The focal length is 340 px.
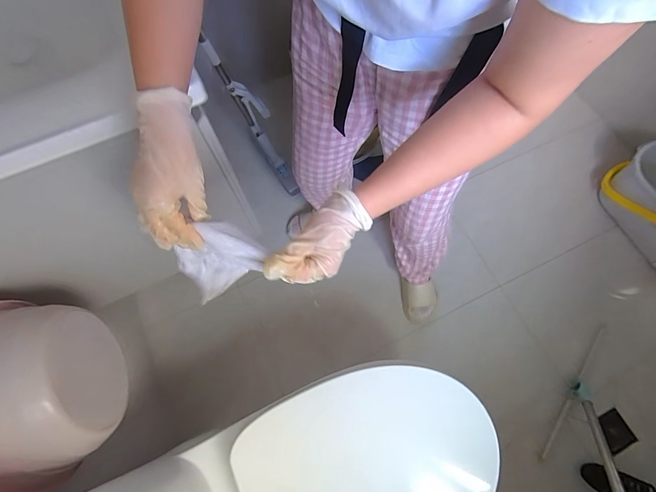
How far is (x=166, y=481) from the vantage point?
0.617m

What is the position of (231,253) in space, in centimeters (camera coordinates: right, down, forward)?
(-11.1, 0.9, 39.4)

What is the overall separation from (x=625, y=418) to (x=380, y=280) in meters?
0.848

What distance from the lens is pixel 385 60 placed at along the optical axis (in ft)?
1.404

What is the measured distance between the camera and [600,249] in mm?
1270

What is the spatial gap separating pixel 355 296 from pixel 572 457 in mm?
769

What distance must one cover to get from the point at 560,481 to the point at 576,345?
0.418 meters

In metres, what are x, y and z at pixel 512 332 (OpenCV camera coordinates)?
(0.630, 0.297, 1.175)

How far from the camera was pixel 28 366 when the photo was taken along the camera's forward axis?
477mm

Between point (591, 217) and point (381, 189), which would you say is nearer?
point (381, 189)

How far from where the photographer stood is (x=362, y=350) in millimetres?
1082

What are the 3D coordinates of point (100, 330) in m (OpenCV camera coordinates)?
(-0.411, 0.152, 0.621)

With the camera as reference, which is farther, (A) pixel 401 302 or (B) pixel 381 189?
(A) pixel 401 302

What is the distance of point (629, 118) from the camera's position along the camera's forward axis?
136.0 cm

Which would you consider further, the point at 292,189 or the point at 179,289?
the point at 292,189

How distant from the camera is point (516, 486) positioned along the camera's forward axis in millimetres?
935

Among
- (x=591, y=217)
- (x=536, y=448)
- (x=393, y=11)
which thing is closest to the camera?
(x=393, y=11)

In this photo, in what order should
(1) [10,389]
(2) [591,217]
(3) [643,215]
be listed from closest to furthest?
(1) [10,389]
(3) [643,215]
(2) [591,217]

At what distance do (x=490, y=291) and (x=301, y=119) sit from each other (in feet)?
3.056

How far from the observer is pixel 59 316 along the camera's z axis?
551 millimetres

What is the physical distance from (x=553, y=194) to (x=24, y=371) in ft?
5.295

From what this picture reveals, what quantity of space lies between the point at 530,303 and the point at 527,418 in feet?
1.235

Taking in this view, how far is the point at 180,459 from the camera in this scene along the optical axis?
25.83 inches
